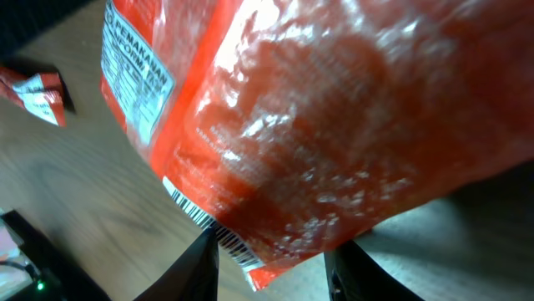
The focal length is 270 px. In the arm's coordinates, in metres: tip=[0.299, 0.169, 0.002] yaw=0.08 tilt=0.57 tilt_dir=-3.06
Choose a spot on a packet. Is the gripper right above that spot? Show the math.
Packet: at (291, 109)
Where the gripper would land: (263, 248)
Error right in the picture ≈ 0.017 m
Error up in the picture ≈ 0.057 m
Picture right, in the arm's axes = (cos(yaw), sin(yaw)) = (cos(0.08), sin(0.08)) = (0.997, 0.080)
Picture up, in the arm's axes = (-sin(yaw), cos(yaw)) = (-0.080, 0.997)
Move = error right × picture right + error up × picture up = 0.017 × (0.997, 0.080) + 0.057 × (-0.080, 0.997) = (0.012, 0.058) m
Target = tip + move = (0.299, 0.169) + (0.012, 0.058) = (0.311, 0.227) m
Distance to move = √(0.012² + 0.058²) = 0.059 m
Lined up (within 0.02 m)? 0.059 ≥ 0.02, so no
